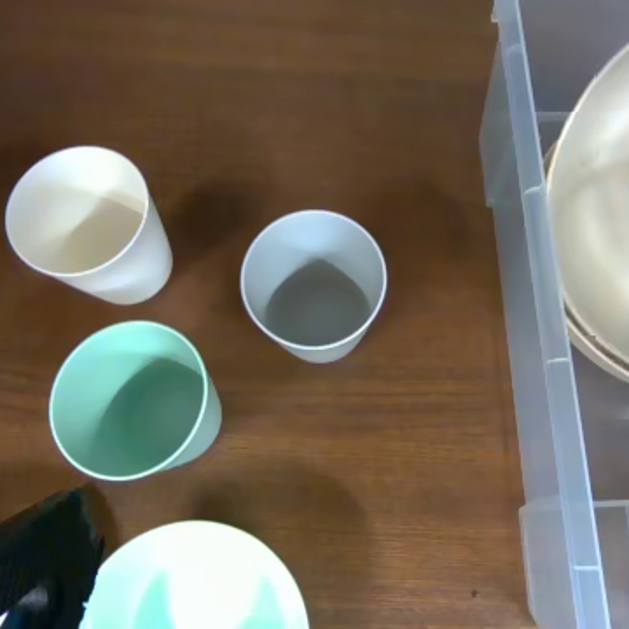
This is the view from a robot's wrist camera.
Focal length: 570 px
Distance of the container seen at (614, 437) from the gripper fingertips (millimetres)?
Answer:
311 millimetres.
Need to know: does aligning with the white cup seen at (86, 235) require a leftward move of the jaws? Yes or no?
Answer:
Yes.
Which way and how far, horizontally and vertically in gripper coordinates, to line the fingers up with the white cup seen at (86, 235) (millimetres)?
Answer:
Left by 182 millimetres, then down by 39 millimetres.
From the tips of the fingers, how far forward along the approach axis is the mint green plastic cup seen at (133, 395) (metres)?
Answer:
0.217 metres.
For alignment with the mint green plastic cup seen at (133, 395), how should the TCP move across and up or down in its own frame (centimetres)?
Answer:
Left by 14.7 centimetres, then down by 12.4 centimetres.
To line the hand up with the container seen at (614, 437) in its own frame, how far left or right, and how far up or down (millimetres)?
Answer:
Right by 154 millimetres, then down by 157 millimetres.
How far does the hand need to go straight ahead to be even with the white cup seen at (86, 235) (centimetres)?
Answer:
27.2 centimetres.
